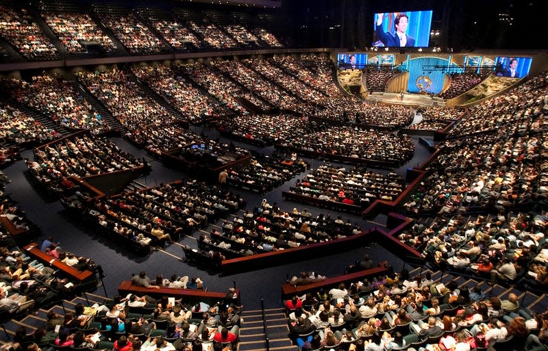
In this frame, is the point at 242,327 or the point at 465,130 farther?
the point at 465,130

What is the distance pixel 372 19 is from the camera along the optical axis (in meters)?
60.0

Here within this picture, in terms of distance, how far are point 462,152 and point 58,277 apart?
927 inches

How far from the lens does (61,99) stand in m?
31.1

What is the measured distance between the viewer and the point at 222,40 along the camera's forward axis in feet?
172

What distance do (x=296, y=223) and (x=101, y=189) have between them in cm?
1233

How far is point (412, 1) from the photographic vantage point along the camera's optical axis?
54.5 meters

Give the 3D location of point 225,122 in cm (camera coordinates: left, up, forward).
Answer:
(512, 559, 3356)

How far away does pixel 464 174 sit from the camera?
18016mm

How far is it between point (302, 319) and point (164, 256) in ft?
22.7

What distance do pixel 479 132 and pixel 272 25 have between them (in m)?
50.0

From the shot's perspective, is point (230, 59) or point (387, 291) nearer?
point (387, 291)

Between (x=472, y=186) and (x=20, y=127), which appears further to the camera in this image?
(x=20, y=127)

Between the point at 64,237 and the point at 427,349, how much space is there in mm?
14341

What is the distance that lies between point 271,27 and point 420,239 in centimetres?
6153

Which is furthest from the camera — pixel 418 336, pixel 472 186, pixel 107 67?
pixel 107 67

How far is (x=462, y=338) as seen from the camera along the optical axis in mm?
6586

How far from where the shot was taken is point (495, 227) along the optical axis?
37.4 ft

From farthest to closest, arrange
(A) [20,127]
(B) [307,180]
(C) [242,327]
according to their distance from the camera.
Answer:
(A) [20,127], (B) [307,180], (C) [242,327]

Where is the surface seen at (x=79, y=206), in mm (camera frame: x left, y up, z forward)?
(9214, -1463, 15023)

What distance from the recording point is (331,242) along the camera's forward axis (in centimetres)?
1233

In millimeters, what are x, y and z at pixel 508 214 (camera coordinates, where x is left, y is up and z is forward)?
(-9053, -1507, 12219)

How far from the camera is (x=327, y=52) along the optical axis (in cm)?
6362
